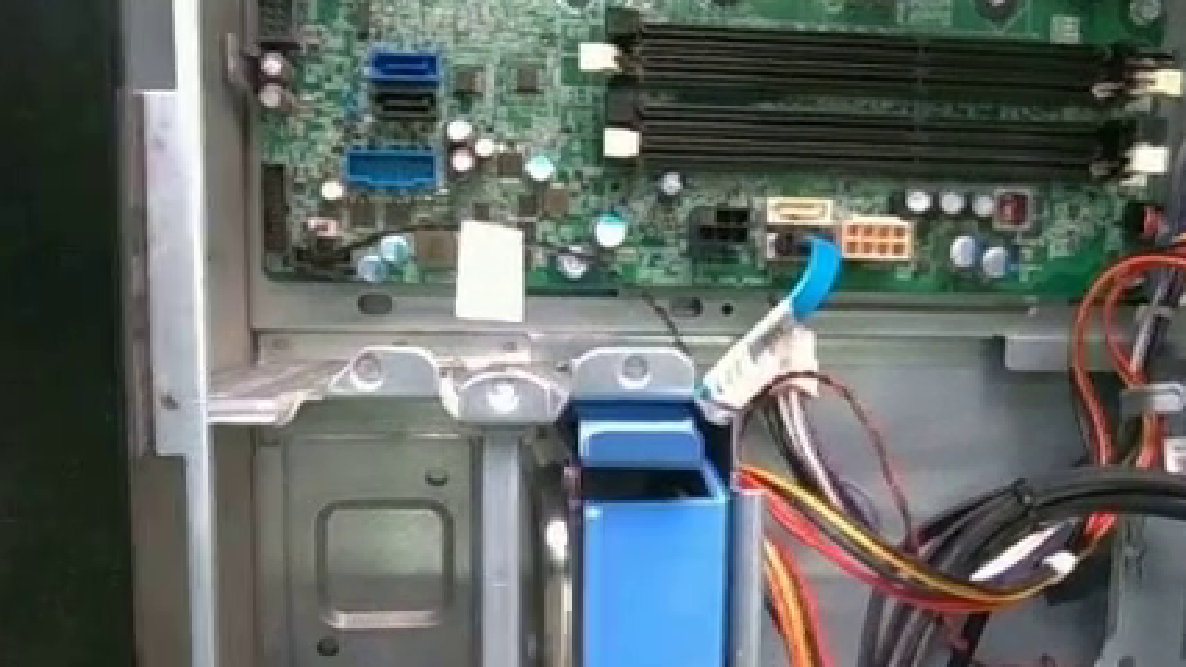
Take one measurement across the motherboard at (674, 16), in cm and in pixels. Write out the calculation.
True size ≈ 24.8 cm
Opposite edges: (257, 12), (1162, 22)
Size in pixels = √((1162 - 257)² + (22 - 12)²) = 905 px
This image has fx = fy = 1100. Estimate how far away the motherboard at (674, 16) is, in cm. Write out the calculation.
Depth = focal length · true size / size in pixels = 1100 · 24.8 / 905 = 30.1 cm
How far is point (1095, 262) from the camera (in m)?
0.32
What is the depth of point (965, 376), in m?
0.33
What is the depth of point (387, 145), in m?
0.29
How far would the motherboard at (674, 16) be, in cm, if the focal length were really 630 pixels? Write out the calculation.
Depth = focal length · true size / size in pixels = 630 · 24.8 / 905 = 17.3 cm
